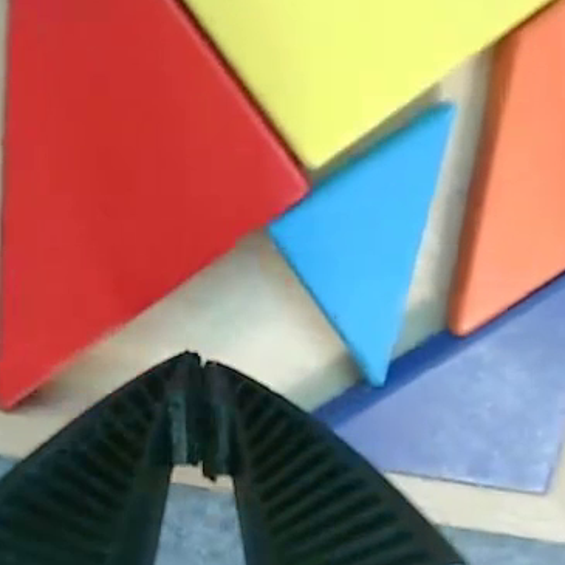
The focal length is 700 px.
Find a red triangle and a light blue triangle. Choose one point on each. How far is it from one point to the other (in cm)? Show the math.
Red triangle: at (144, 163), depth ≈ 11.1 cm
Light blue triangle: at (350, 237), depth ≈ 11.4 cm
Difference across the image ≈ 3.5 cm
Depth difference = 11.4 − 11.1 = 0.3 cm
Distance = √(difference across the image² + depth difference²) = √(3.5² + 0.3²) = 3.5 cm
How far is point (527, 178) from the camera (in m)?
0.11
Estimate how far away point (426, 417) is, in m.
0.12
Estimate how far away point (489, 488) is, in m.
0.13
